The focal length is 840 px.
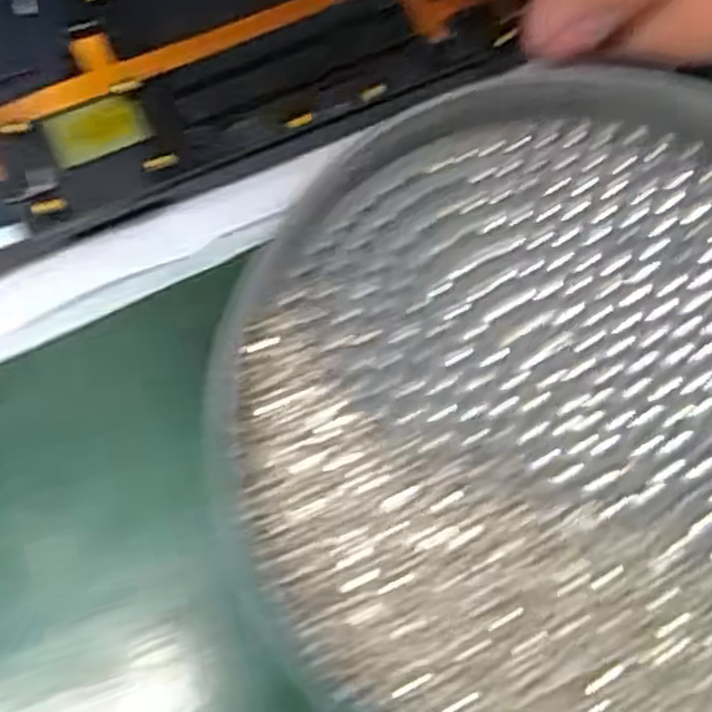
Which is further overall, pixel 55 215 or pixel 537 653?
pixel 55 215

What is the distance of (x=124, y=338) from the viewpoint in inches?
5.82

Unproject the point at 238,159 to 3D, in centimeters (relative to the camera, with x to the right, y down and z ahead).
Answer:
(-2.1, -3.5, 15.4)

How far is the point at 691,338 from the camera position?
0.451 feet

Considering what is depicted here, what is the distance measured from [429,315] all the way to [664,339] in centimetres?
4.0

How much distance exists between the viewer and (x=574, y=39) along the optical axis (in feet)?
0.463

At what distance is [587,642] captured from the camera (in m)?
0.119

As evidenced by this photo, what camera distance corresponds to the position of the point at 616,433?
13.3cm

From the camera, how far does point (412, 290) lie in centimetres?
14.1

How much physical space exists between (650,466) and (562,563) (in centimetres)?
2.2

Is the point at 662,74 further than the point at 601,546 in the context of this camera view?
Yes

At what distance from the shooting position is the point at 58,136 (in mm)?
156

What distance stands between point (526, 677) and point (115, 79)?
12.6 cm

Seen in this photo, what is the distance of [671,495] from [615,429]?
0.014 metres

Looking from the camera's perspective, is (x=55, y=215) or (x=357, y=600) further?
(x=55, y=215)

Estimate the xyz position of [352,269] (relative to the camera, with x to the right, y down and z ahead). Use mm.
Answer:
(0, -14, 143)

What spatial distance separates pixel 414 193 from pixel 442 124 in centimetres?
1.4

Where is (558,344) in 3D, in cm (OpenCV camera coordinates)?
(3.4, -0.2, 13.8)

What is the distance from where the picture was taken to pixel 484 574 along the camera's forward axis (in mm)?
123

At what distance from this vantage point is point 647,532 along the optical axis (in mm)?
125

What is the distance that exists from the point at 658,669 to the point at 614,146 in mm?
88
